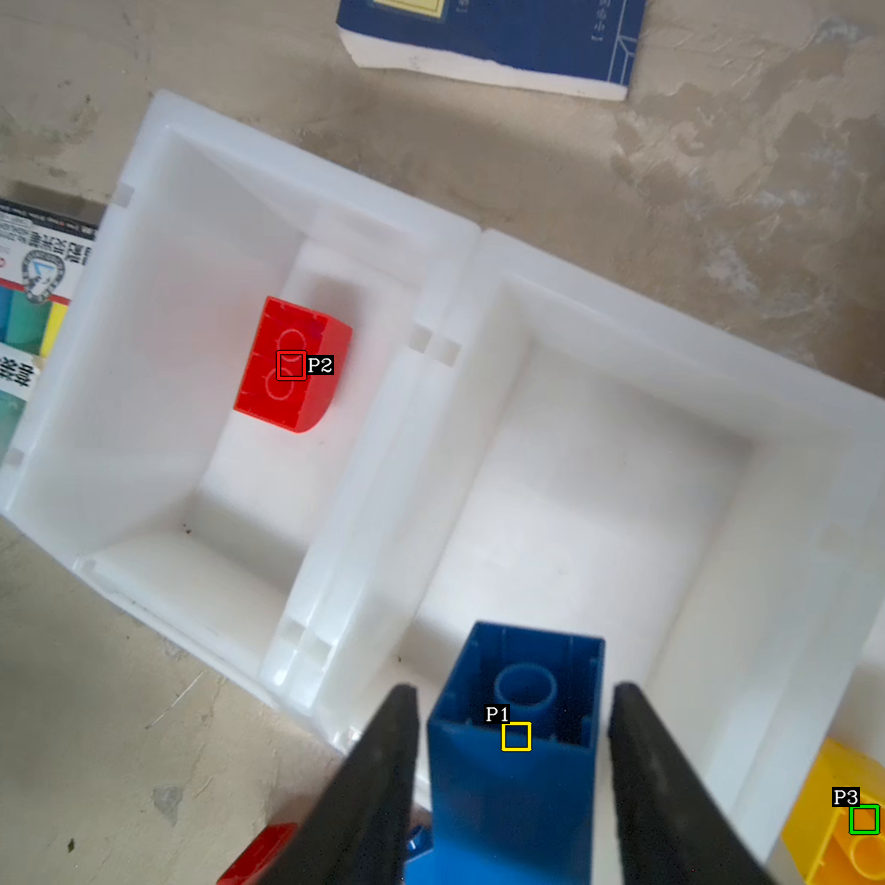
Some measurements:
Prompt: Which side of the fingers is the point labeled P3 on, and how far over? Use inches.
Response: 4.3in right

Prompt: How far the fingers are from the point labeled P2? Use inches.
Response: 6.5in

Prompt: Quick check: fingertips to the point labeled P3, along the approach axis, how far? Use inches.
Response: 1.0in

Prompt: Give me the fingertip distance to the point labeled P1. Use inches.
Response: 0.3in

